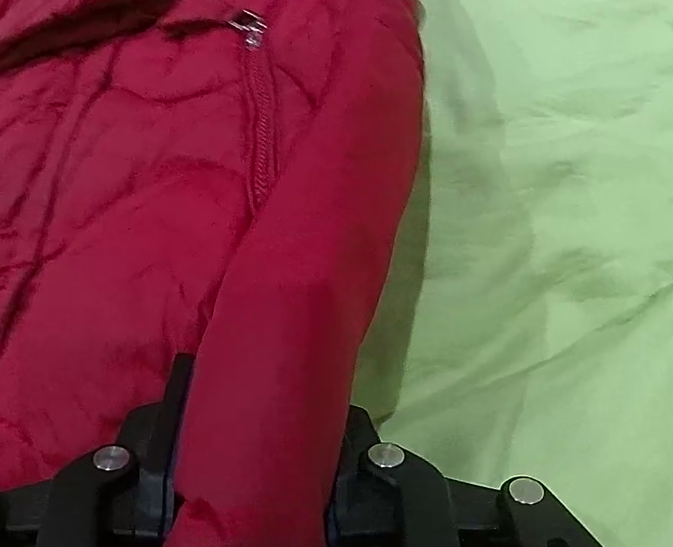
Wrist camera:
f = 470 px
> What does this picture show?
A black gripper is closed around the sleeve of a red jacket lying on light green fabric.
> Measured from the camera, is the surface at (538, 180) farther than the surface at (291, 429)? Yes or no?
Yes.
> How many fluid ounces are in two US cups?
There are 16 US fluid ounces in two US cups.
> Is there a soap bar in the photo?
No, there isn't.
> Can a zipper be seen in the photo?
Yes, it can.
